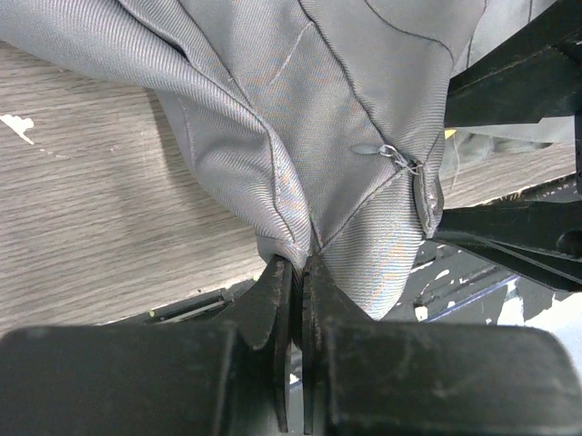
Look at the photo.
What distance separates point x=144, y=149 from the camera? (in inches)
roughly 7.5 inches
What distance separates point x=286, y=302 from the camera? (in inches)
roughly 3.9 inches
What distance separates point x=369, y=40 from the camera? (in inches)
roughly 6.3 inches
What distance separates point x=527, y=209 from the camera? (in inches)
roughly 5.0 inches
